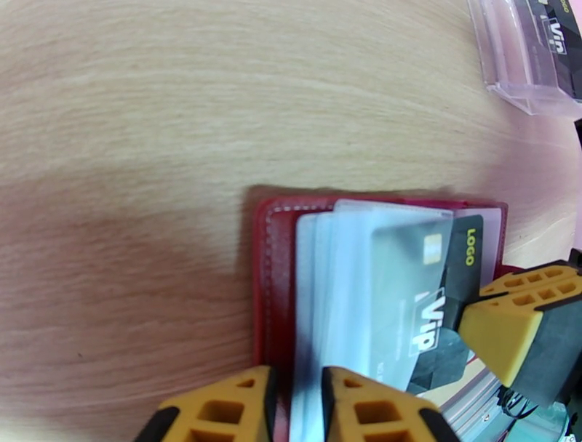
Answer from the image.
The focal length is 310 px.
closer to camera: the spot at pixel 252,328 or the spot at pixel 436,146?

The spot at pixel 252,328.

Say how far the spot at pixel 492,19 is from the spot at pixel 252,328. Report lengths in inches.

Approx. 9.4 inches.

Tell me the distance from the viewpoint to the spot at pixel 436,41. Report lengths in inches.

Approx. 4.3 inches.

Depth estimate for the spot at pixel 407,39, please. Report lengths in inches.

Approx. 4.0 inches.

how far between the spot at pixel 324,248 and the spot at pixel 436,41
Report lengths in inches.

Approx. 4.3 inches.

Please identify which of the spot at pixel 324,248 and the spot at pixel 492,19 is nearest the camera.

The spot at pixel 324,248.

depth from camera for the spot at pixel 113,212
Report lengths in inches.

Approx. 2.6 inches.

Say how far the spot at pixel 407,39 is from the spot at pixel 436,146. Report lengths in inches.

Approx. 1.9 inches.

